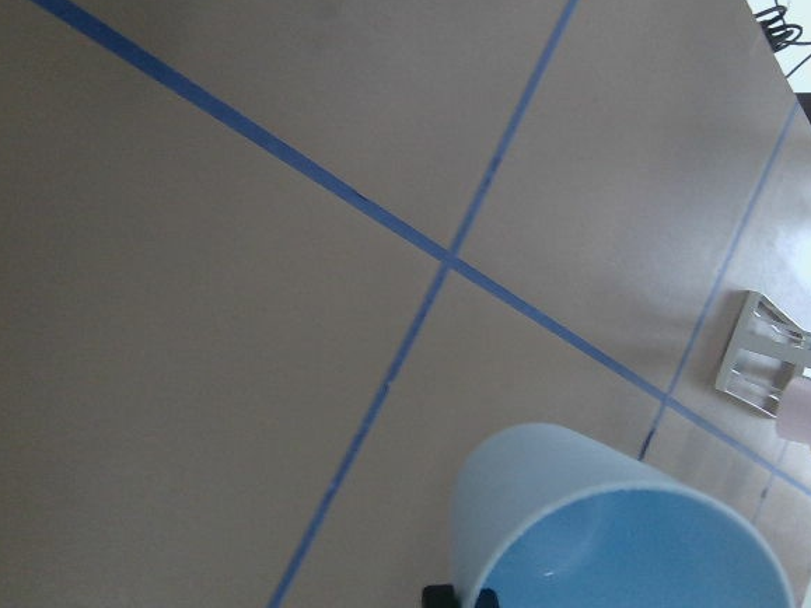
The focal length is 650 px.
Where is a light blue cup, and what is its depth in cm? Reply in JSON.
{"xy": [530, 523], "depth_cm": 16.0}
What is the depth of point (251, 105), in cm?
37.4
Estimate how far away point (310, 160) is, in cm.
40.4
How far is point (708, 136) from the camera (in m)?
0.683
